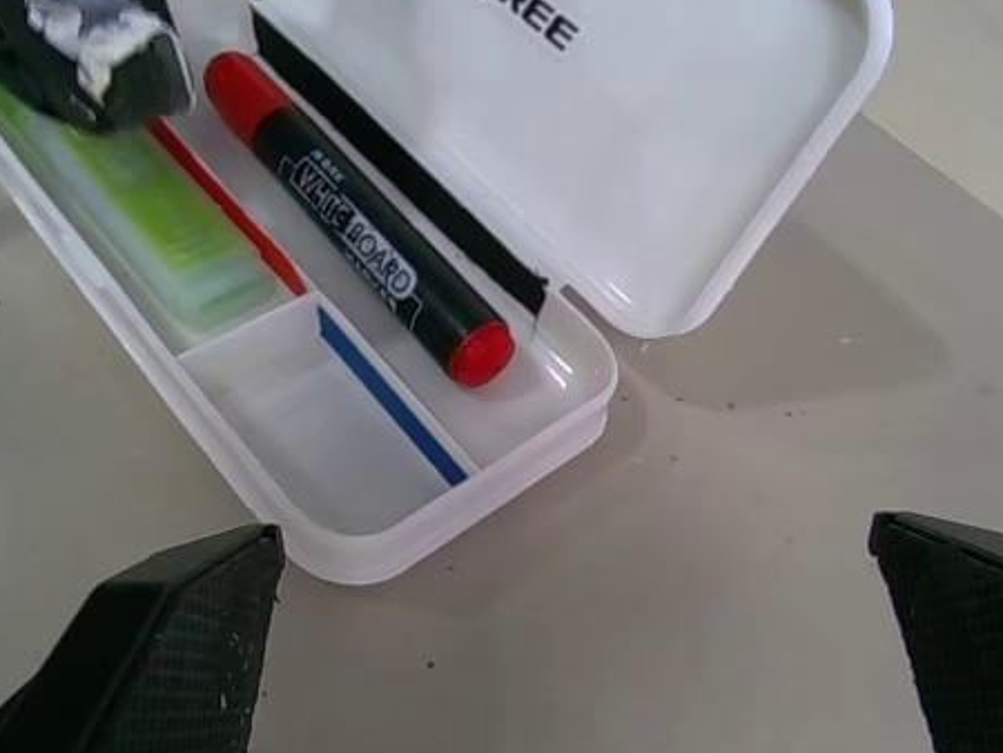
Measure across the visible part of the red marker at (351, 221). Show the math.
True span ≈ 1.6 cm
Edges: (333, 239), (380, 194)
Apparent span = √((380 − 333)² + (239 − 194)²) = 65 px
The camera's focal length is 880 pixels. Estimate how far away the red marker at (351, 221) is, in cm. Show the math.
Depth = focal length × true span ÷ apparent span = 880 × 1.6 ÷ 65 = 21.7 cm
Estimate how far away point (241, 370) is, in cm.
19.9
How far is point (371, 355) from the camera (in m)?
0.198
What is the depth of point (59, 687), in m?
0.063
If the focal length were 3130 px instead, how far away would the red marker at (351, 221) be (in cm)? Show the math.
Depth = focal length × true span ÷ apparent span = 3130 × 1.6 ÷ 65 = 77.0 cm
